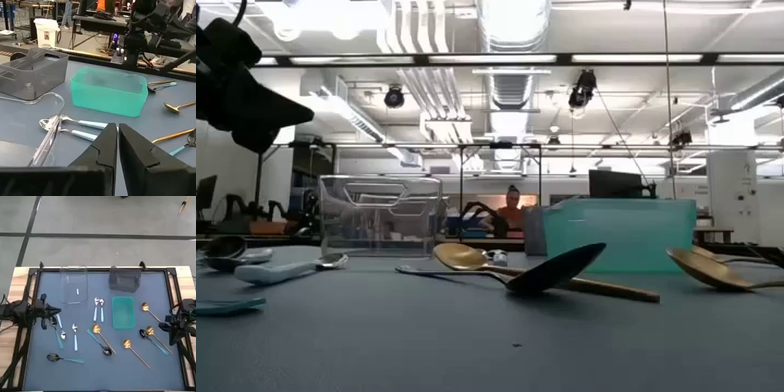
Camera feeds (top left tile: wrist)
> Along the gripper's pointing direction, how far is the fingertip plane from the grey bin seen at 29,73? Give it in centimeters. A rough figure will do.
30 centimetres.
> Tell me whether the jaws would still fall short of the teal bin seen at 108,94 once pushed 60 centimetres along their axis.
Nope.
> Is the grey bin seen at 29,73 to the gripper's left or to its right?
Left.
